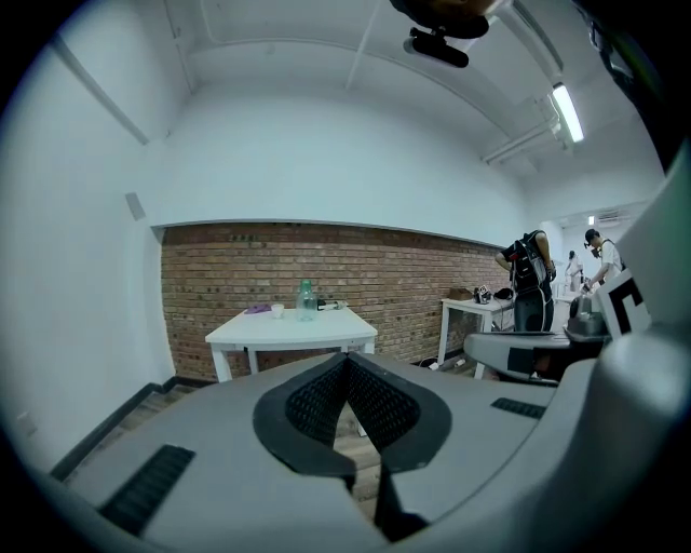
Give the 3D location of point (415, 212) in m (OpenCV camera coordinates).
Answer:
(0.647, -0.585, 1.385)

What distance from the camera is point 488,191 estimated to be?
176.3cm

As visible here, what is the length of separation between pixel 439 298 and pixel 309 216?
154.7 cm

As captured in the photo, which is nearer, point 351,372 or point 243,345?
point 351,372

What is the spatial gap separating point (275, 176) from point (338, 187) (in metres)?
0.494

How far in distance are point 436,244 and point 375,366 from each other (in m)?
1.857

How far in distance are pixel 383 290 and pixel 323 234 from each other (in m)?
0.720

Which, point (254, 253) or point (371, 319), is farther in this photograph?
point (371, 319)

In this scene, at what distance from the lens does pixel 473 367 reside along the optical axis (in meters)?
1.384

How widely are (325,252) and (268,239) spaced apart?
47.1cm

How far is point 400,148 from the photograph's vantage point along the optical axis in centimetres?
135.6

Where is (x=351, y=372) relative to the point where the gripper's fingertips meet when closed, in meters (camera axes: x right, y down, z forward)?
(-0.004, 0.010, -0.013)

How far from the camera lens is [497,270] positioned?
77.48 inches

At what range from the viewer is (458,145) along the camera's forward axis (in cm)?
162.1

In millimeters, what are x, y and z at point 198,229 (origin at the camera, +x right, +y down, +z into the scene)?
(-1212, -378, 1046)

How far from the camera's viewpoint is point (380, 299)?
1.441 metres

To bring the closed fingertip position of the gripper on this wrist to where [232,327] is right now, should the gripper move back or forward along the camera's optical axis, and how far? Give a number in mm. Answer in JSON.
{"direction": "forward", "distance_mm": 626}

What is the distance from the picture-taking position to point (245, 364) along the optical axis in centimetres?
113.2

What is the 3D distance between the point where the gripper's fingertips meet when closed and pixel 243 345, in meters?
0.739

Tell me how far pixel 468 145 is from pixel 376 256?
7.788 feet

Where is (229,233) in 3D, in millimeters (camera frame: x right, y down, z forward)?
(-924, -332, 1121)

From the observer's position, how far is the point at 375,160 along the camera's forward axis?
128.4 centimetres

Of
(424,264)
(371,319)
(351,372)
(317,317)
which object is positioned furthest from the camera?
(424,264)

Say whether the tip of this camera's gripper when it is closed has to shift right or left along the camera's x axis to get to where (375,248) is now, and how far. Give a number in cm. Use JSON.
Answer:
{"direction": "right", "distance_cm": 26.0}

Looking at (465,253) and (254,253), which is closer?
(254,253)

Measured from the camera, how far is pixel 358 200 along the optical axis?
48.98 inches

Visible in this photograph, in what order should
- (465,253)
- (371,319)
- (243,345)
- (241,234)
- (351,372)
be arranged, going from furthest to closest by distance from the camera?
(465,253) > (371,319) > (241,234) > (243,345) > (351,372)
